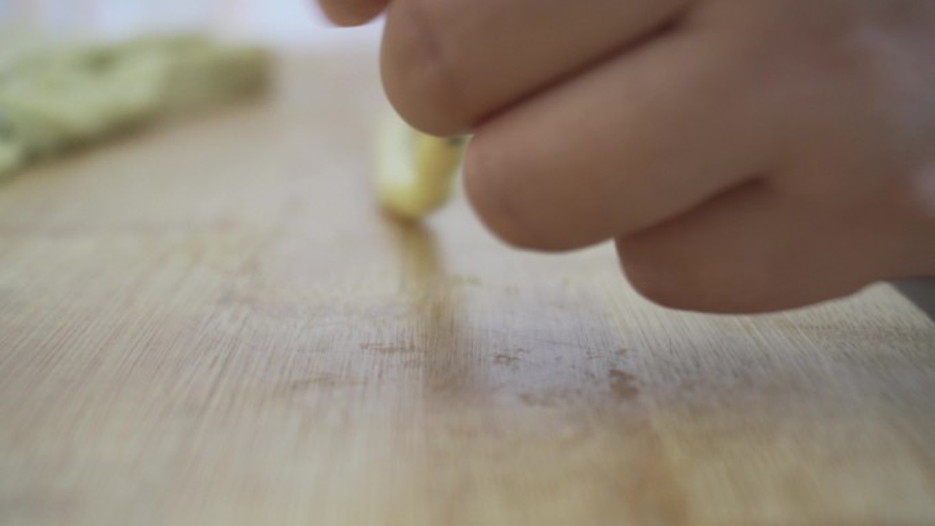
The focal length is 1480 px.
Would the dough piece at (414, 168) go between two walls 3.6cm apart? yes
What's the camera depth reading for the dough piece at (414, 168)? The camera is 28.1cm from the dough piece at (414, 168).
